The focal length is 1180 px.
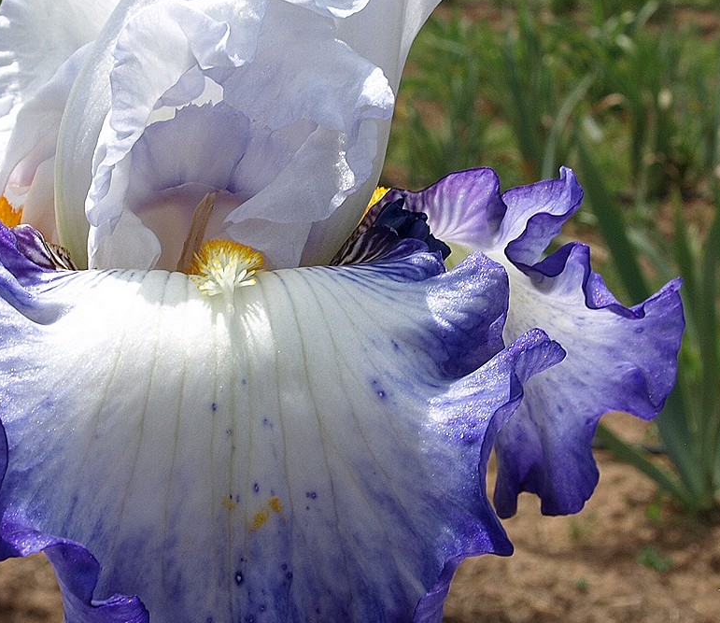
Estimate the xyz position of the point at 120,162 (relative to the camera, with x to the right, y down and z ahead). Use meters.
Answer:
(-0.16, -0.10, 0.79)

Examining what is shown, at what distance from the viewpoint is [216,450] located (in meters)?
0.68

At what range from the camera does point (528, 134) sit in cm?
343

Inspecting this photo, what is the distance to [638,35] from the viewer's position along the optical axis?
4.71 m

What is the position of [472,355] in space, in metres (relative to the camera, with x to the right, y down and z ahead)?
(0.07, 0.03, 0.74)

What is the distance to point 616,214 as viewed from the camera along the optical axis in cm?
243

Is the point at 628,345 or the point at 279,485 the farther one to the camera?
the point at 628,345

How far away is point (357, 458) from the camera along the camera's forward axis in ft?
2.27

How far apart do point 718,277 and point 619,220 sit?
3.75 feet

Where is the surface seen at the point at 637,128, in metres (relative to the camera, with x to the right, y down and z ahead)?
(0.94, -0.62, 4.02)

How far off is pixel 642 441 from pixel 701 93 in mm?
1763

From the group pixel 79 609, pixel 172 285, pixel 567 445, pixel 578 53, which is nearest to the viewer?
pixel 79 609

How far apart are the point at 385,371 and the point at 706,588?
198 cm

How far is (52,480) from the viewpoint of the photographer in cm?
66

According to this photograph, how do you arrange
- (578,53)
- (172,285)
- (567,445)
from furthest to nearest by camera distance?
(578,53) > (567,445) > (172,285)

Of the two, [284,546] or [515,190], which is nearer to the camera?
[284,546]

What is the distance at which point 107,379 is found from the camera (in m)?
0.69

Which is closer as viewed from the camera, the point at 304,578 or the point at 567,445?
the point at 304,578

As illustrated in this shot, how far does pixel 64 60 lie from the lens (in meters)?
0.94

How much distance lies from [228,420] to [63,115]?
1.08 feet

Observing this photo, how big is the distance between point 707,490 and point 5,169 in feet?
6.73

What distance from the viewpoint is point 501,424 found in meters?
0.71

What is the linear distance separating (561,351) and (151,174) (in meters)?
0.31
